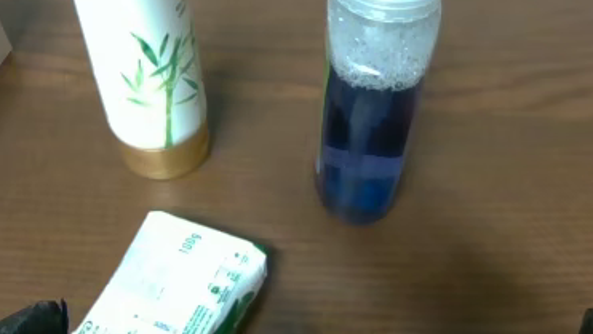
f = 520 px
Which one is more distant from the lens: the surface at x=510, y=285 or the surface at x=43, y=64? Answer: The surface at x=43, y=64
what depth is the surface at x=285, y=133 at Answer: 0.297 m
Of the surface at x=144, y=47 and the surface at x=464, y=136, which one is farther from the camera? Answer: The surface at x=464, y=136
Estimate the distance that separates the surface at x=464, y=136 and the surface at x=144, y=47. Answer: 0.187 m
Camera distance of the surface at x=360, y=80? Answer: 0.192 m
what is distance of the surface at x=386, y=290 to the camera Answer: 0.237 m
